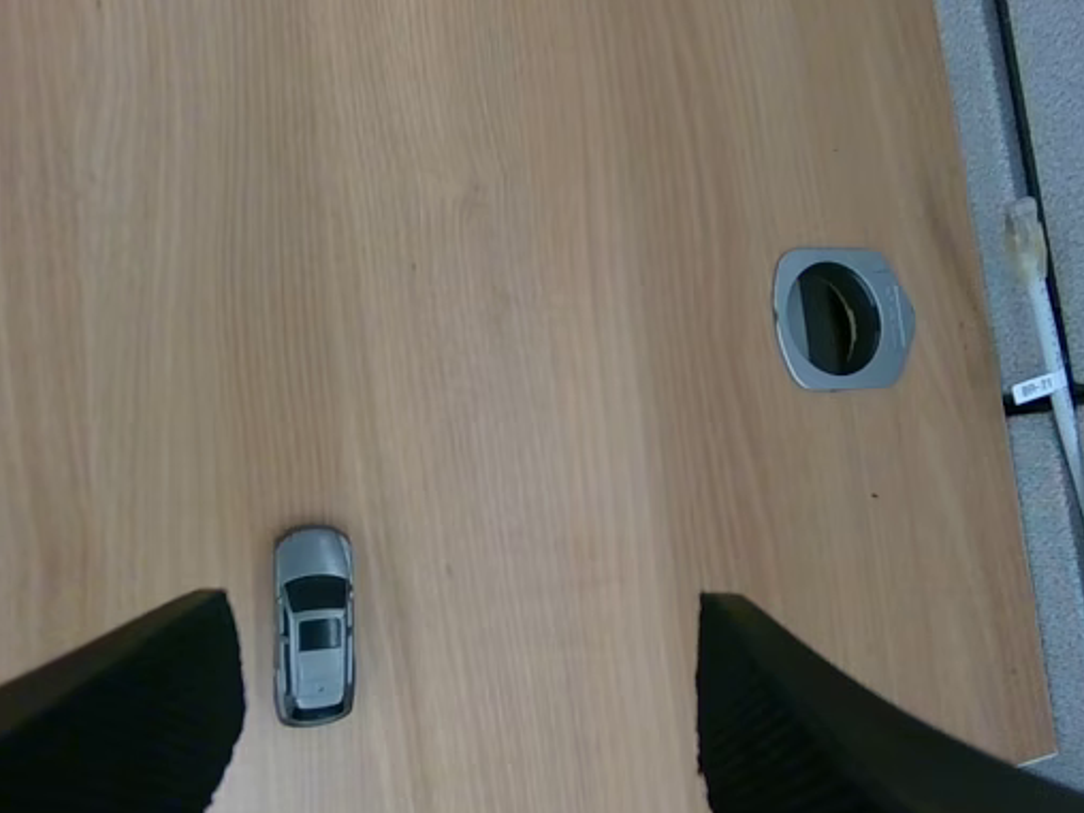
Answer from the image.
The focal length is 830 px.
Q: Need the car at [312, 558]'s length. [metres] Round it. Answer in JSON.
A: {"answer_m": 0.07}
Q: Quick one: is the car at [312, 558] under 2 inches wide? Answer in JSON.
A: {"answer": true}
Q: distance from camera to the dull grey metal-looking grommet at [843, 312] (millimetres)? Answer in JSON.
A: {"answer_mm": 405}
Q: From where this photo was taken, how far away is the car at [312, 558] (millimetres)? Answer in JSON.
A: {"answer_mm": 287}
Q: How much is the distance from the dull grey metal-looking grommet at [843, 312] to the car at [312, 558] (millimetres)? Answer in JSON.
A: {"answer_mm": 272}
